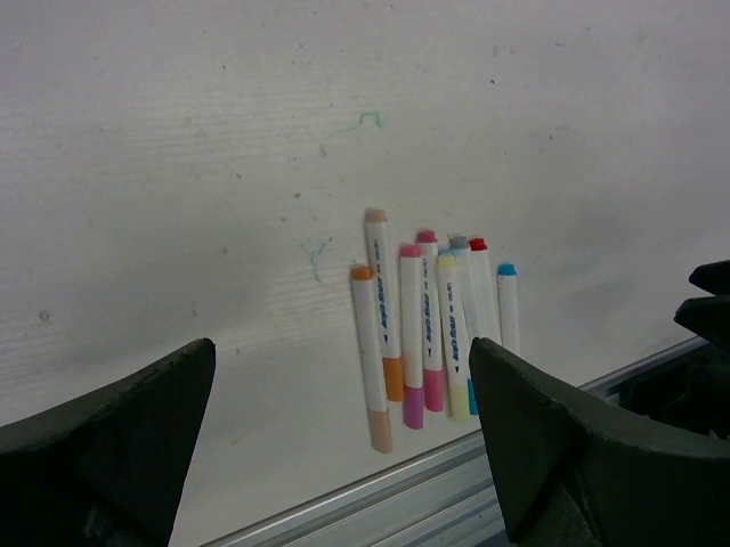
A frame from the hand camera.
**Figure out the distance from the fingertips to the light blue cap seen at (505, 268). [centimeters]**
The gap is 20.5 centimeters.

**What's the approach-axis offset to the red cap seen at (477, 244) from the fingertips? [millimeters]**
136 millimeters more.

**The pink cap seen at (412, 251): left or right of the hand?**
Hmm, right.

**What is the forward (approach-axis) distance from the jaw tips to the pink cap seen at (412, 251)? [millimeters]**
The pink cap seen at (412, 251): 118 millimeters.

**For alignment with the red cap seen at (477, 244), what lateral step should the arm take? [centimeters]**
8.0 centimeters to the right.

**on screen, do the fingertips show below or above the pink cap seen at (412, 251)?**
In the picture, the fingertips are below the pink cap seen at (412, 251).

